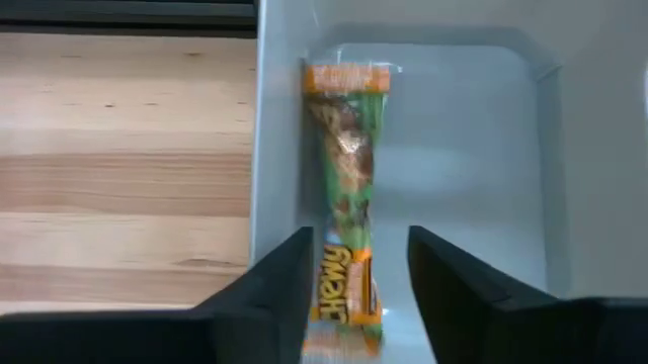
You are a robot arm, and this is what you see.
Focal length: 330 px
Query: In the wrist view, how should the gripper be shifted to sit in line with the smooth white bin located at (567, 152)? (in inches) A rough figure will do.
Result: About 4in right and 1in up.
Query: in my own camera frame should I move up or down so I'm pointing straight at the glossy tan-and-green bar located at (346, 172)
Result: Go up.
Query: The smooth white bin located at (567, 152): still ahead of the fingertips after they advance 3in in the direction they face?
Result: no
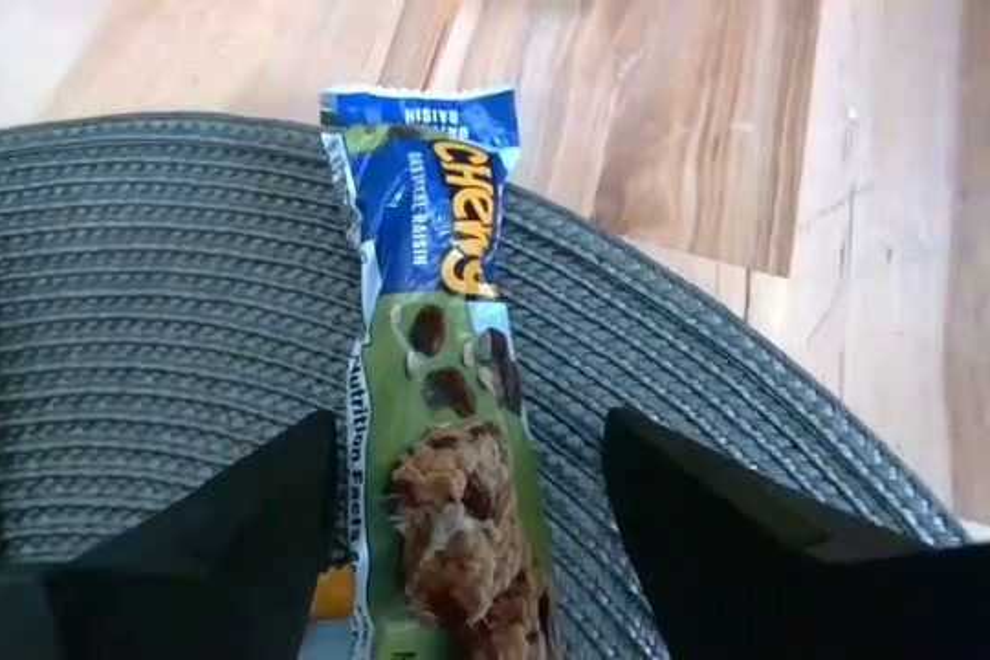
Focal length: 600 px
Query: in my own camera frame should I move up or down so I'm pointing straight at the blue-and-green bar located at (442, 349)
Result: Go up.
